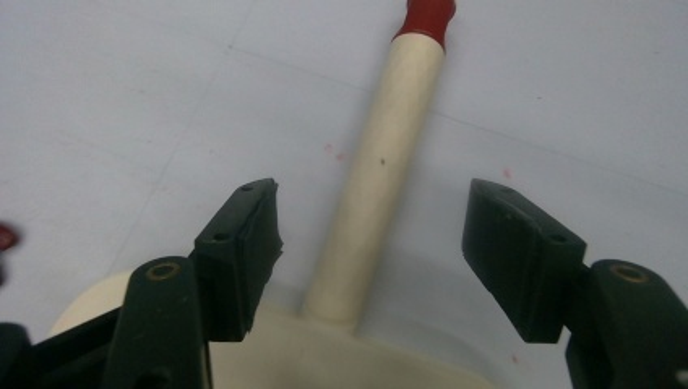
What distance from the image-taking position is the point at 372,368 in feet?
0.416

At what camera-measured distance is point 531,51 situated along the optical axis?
168 mm

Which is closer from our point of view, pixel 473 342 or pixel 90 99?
pixel 473 342

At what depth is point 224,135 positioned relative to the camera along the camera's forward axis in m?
0.152

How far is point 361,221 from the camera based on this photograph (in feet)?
0.430

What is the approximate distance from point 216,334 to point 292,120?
103mm

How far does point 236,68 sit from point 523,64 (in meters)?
0.134

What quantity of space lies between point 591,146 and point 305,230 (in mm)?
131

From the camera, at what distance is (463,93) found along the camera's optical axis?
0.527 feet

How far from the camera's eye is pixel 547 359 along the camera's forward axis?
0.132 meters

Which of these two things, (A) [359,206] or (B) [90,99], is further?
(B) [90,99]

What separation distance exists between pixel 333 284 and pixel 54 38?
17.2 centimetres

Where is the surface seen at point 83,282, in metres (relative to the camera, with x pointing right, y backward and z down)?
(-0.100, -0.134, 0.034)

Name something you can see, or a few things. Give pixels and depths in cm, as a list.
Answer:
- brush handle (382,162): 13.6 cm

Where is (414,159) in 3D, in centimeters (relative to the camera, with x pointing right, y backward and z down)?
(3.0, -15.1, -1.5)

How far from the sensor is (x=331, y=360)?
0.127 m

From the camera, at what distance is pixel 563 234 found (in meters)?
0.072
